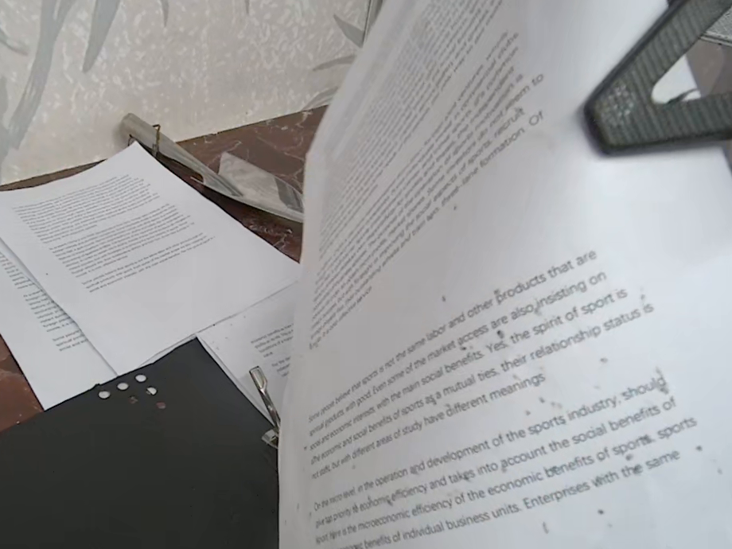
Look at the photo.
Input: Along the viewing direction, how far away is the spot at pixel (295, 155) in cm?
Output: 72.2 cm.
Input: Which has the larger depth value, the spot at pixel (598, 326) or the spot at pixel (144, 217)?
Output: The spot at pixel (144, 217).
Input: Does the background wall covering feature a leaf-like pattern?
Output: Yes, it does.
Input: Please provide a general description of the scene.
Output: A printed page is held up close to the camera on the right, with a dark gripper part visible at the upper right. Behind it, more printed sheets and a flat black item with a metal clip lie on a reddish-brown surface. A pale wall covering with grey leaf-like shapes forms the background.
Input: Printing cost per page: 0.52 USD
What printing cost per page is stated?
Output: 0.52 USD
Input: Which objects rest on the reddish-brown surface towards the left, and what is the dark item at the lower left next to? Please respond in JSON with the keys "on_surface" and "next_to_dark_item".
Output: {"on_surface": "printed sheets of paper", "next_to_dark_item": "printed sheets of paper"}
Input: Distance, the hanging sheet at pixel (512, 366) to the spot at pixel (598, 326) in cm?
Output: 2.6 cm.
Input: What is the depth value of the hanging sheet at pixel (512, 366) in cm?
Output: 18.3 cm.
